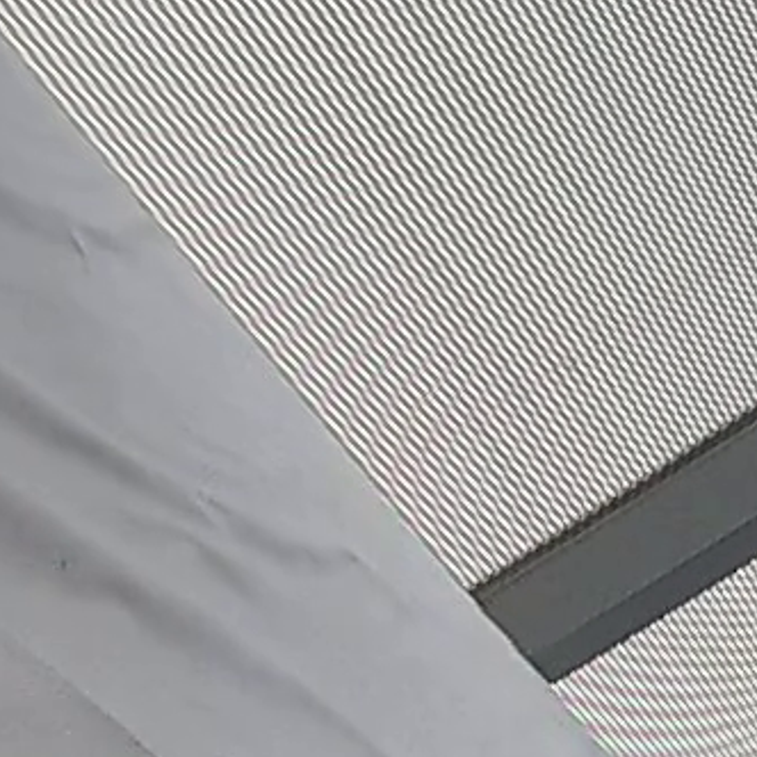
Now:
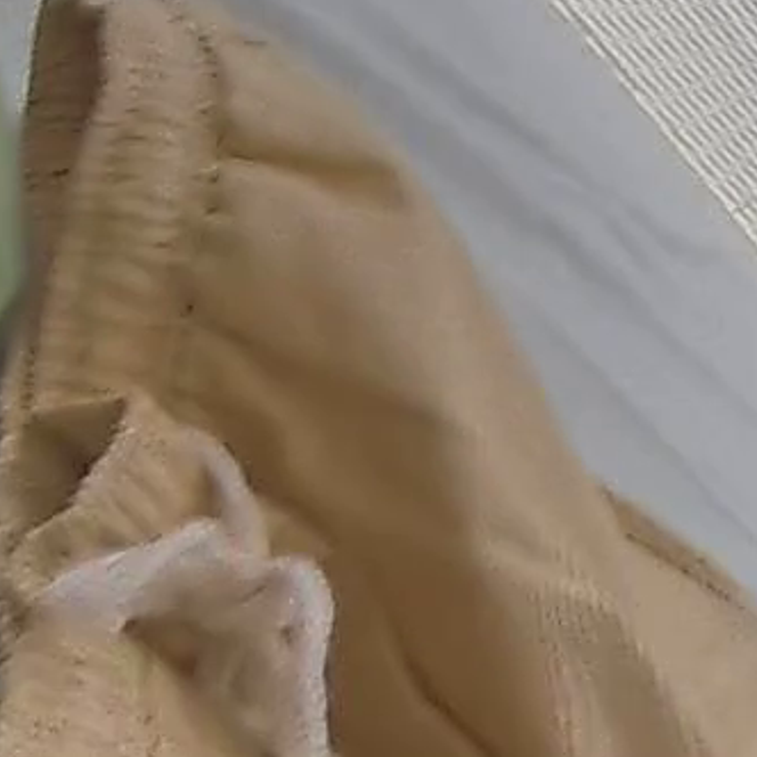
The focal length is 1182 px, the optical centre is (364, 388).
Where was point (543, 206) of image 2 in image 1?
[111, 552]
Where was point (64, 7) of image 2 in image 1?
out of view
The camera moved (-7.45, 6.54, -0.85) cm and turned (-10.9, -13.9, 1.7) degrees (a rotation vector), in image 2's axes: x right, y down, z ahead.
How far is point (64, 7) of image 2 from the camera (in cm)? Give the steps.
In image 1: out of view, so can't triangulate
Estimated depth: about 26.6 cm
